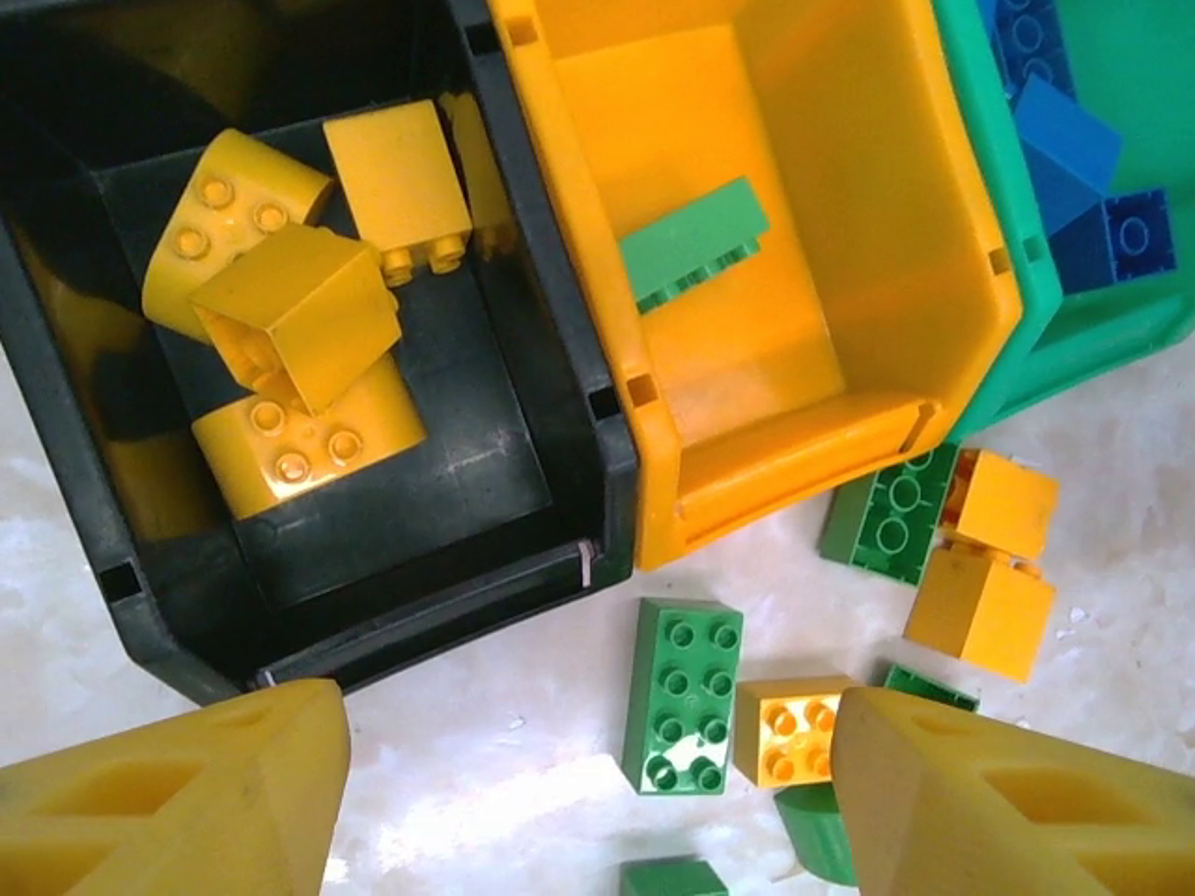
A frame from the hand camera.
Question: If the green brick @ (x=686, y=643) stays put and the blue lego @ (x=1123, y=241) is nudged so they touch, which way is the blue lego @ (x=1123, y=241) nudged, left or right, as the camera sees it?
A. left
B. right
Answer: A

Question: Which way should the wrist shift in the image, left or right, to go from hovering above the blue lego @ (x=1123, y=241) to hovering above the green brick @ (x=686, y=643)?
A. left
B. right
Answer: A

